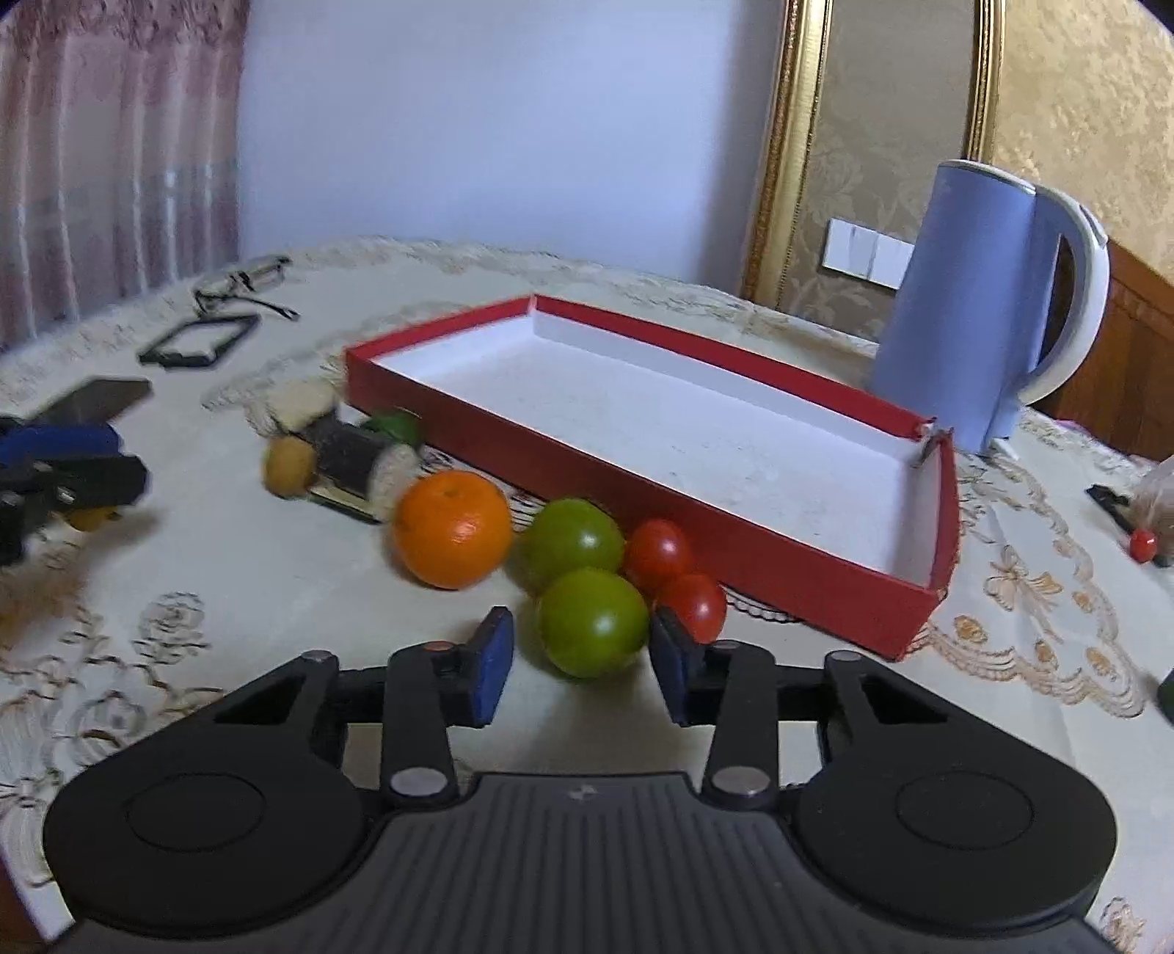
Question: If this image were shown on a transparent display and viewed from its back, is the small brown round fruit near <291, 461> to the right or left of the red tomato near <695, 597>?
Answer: right

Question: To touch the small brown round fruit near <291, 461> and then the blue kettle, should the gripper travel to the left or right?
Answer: right

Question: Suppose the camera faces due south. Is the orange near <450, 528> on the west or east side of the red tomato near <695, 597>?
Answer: east

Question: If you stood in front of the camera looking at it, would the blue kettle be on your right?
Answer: no

